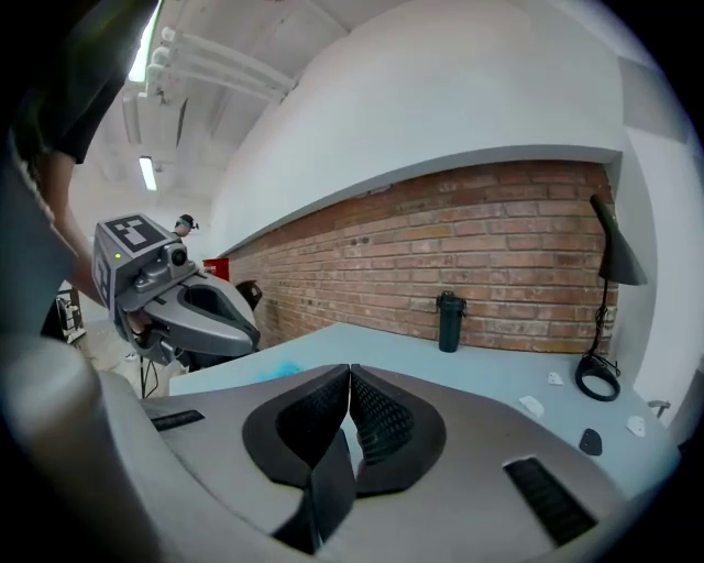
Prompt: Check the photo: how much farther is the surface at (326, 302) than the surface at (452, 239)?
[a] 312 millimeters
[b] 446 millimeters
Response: b

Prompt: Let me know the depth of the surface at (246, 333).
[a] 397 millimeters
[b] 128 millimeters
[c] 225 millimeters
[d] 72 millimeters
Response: b

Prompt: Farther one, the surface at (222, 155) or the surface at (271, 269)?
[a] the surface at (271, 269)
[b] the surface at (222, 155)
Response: b

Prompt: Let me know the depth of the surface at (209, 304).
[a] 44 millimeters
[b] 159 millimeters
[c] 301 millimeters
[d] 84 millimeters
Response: b

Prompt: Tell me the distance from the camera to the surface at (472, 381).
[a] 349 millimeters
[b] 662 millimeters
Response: a

